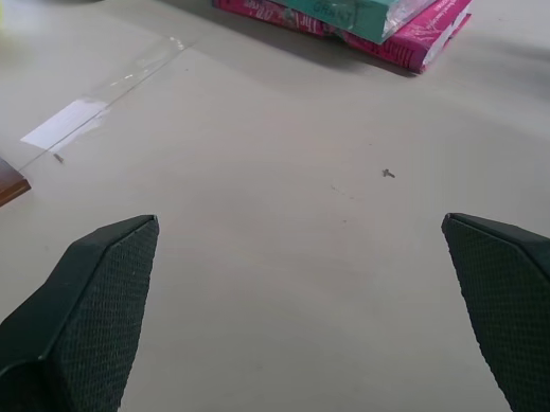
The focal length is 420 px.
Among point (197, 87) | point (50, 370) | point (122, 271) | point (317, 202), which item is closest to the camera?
point (50, 370)

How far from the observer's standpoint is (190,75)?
0.318 m

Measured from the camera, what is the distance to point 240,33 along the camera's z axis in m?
0.367

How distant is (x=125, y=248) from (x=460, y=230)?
0.073 meters

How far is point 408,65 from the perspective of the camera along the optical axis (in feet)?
1.034

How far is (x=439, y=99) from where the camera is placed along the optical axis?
0.290 meters

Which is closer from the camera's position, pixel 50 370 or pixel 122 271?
pixel 50 370

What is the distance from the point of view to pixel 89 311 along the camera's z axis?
6.4cm

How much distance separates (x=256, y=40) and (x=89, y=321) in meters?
0.332

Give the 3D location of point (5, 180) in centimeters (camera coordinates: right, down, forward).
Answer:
(-15.4, -1.5, 23.1)

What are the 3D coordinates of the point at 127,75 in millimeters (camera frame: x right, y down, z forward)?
(-115, -102, 320)

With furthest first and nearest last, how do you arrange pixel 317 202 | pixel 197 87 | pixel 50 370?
pixel 197 87 > pixel 317 202 > pixel 50 370

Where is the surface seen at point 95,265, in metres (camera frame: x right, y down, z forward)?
(-0.030, 0.010, 0.069)

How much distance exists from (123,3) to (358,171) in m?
0.332

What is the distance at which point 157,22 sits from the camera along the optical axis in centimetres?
38.5

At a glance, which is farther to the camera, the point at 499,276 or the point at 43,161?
the point at 43,161

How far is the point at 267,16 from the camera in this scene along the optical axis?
0.371 metres

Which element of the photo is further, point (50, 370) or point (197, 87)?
point (197, 87)

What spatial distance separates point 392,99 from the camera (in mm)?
290

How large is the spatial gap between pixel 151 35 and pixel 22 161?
17.7 centimetres

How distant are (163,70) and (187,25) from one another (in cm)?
8.1

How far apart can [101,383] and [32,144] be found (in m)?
0.243

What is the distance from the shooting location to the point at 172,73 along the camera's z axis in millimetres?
320
